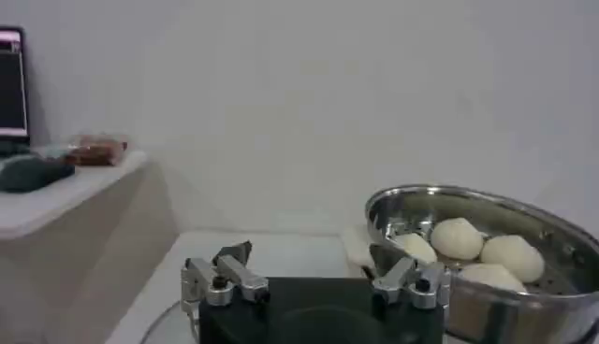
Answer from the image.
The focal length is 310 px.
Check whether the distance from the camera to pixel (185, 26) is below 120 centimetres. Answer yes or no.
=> Yes.
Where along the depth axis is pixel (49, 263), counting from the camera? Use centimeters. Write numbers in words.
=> Eighty-seven centimetres.
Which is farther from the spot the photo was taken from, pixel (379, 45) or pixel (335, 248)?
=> Pixel (335, 248).
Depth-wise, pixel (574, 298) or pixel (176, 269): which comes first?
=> Pixel (574, 298).
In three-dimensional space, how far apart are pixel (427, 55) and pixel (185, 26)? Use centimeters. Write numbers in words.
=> Fifty centimetres.
